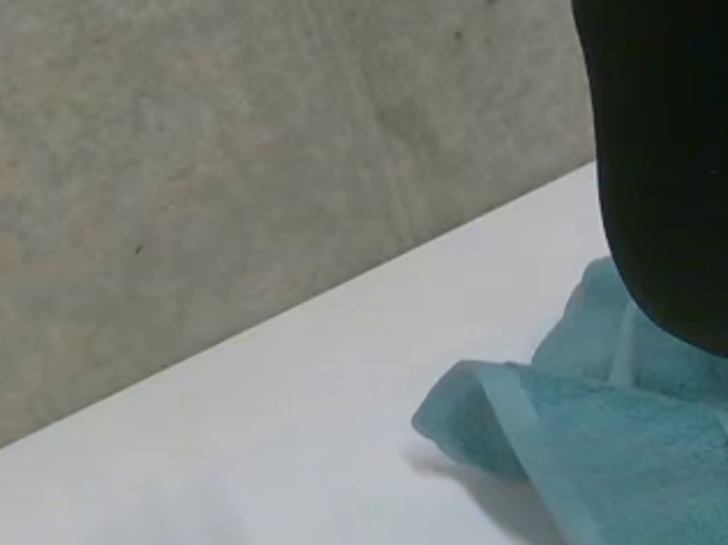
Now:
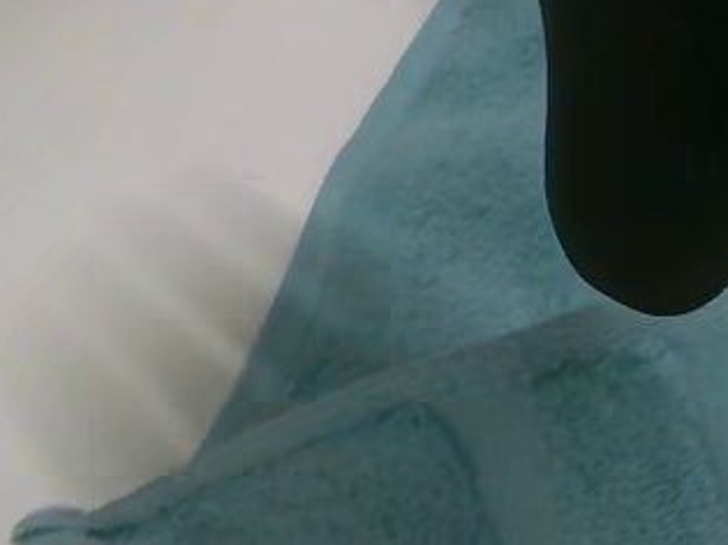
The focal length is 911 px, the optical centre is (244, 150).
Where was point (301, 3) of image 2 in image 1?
hidden
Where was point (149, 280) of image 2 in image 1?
out of view
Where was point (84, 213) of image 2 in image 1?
out of view
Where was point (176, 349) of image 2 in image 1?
out of view
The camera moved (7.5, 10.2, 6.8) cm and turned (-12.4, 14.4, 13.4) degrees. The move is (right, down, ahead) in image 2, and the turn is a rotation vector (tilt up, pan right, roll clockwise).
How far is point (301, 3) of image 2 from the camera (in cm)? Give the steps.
In image 1: hidden, so can't triangulate
Depth by eye ~ 45.9 cm
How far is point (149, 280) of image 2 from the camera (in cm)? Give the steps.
In image 1: out of view, so can't triangulate
Depth by eye ~ 36.3 cm
